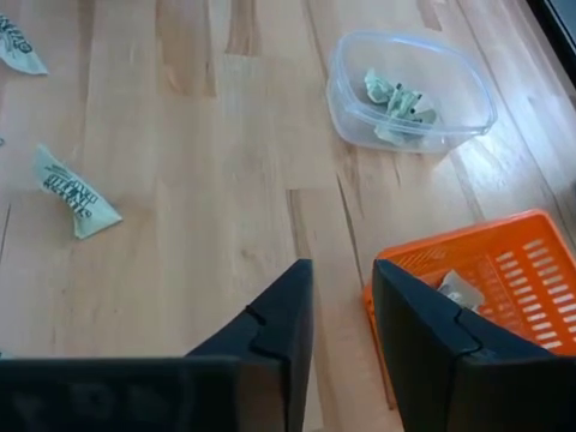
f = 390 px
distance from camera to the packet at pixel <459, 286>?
Around 10.8 in.
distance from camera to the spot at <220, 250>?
Around 10.0 in.
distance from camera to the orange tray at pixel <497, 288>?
Around 11.6 in.
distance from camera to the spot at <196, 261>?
Around 9.7 in.
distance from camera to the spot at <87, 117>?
Around 10.5 in.
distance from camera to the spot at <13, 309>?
Around 8.3 in.
